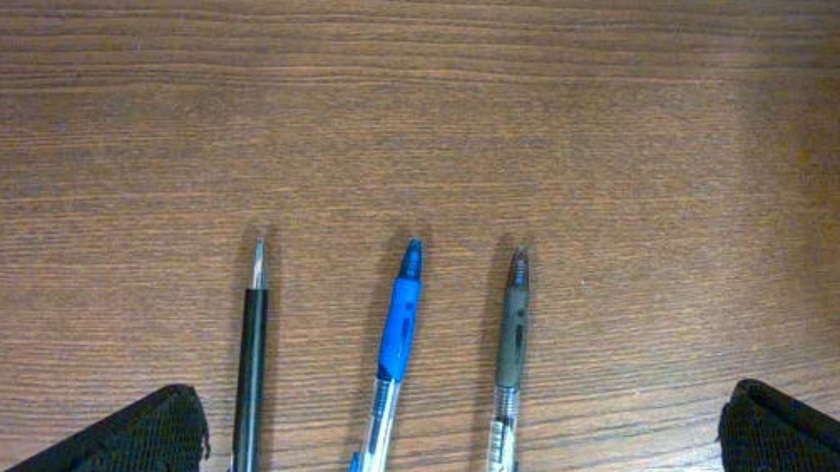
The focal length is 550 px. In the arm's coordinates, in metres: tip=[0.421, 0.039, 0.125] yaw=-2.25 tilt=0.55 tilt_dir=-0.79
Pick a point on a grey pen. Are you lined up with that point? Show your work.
Grey pen: at (509, 352)
Going straight down, the gripper lands at: (444, 327)
Offset right in the image ≈ 0.027 m
Offset up in the image ≈ -0.009 m
Image right, in the arm's axes = (cos(yaw), sin(yaw)) = (cos(-2.25), sin(-2.25)) = (-0.628, -0.778)
Image up, in the arm's axes = (-sin(yaw), cos(yaw)) = (0.778, -0.628)
Move = offset right × image right + offset up × image up = 0.027 × (-0.628, -0.778) + (-0.009) × (0.778, -0.628) = (-0.024, -0.015) m
Goal = tip + move = (0.421, 0.039) + (-0.024, -0.015) = (0.397, 0.024) m
Length of the move = √((-0.024)² + (-0.015)²) = 0.028 m
Lined up (within 0.02 m)? 0.028 ≥ 0.02, so no
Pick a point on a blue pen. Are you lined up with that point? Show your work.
Blue pen: at (397, 360)
Going straight down, the gripper lands at: (444, 327)
Offset right in the image ≈ -0.018 m
Offset up in the image ≈ -0.012 m
Image right, in the arm's axes = (cos(yaw), sin(yaw)) = (cos(-2.25), sin(-2.25)) = (-0.628, -0.778)
Image up, in the arm's axes = (-sin(yaw), cos(yaw)) = (0.778, -0.628)
Move = offset right × image right + offset up × image up = -0.018 × (-0.628, -0.778) + (-0.012) × (0.778, -0.628) = (0.002, 0.022) m
Goal = tip + move = (0.421, 0.039) + (0.002, 0.022) = (0.423, 0.061) m
Length of the move = √(0.002² + 0.022²) = 0.022 m
Lined up (within 0.02 m)? 0.022 ≥ 0.02, so no
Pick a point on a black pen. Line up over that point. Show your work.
Black pen: at (250, 369)
Going straight down, the gripper lands at: (444, 327)
Offset right in the image ≈ -0.077 m
Offset up in the image ≈ -0.016 m
Image right, in the arm's axes = (cos(yaw), sin(yaw)) = (cos(-2.25), sin(-2.25)) = (-0.628, -0.778)
Image up, in the arm's axes = (-sin(yaw), cos(yaw)) = (0.778, -0.628)
Move = offset right × image right + offset up × image up = -0.077 × (-0.628, -0.778) + (-0.016) × (0.778, -0.628) = (0.036, 0.070) m
Goal = tip + move = (0.421, 0.039) + (0.036, 0.070) = (0.457, 0.109) m
Length of the move = √(0.036² + 0.070²) = 0.079 m
Already lined up (within 0.02 m)? 0.079 ≥ 0.02, so no
